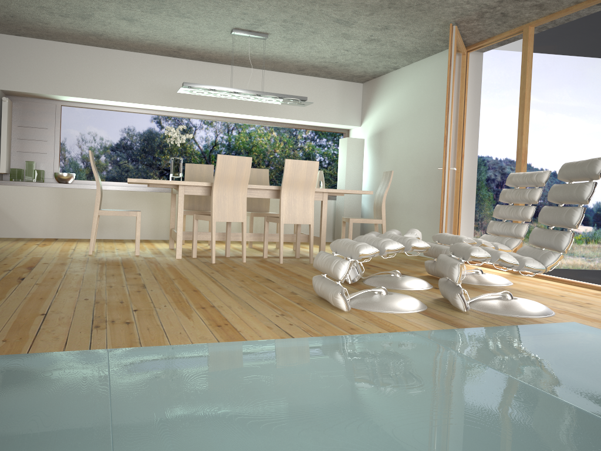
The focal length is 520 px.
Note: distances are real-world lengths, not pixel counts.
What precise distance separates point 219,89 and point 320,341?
390 cm

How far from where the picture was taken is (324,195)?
552 cm

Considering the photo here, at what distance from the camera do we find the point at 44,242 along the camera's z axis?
597 cm

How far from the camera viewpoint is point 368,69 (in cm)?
714

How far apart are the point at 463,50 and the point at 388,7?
135cm

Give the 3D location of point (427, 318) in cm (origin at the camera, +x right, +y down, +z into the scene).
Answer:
(72, 61, 293)

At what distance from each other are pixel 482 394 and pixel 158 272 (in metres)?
2.95

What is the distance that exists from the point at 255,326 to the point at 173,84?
17.0ft

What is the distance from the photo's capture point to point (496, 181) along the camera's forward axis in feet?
63.2

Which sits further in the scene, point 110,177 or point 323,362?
point 110,177

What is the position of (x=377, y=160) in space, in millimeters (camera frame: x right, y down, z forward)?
(1110, -708, 7483)

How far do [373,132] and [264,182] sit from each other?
72.8 inches

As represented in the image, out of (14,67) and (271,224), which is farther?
(271,224)

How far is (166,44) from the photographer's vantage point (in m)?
6.39

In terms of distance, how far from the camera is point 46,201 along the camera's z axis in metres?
6.48

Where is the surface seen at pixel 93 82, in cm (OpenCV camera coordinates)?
(-263, -162, 663)

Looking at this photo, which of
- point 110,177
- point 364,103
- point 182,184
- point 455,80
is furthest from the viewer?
point 364,103

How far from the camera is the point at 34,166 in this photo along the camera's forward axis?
6.49m

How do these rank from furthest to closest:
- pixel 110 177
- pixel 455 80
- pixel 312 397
pixel 110 177 > pixel 455 80 > pixel 312 397

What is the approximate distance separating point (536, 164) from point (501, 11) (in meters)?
1.46

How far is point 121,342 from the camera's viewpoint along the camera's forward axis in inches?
86.6

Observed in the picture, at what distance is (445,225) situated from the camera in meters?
5.18

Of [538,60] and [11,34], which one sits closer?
[538,60]
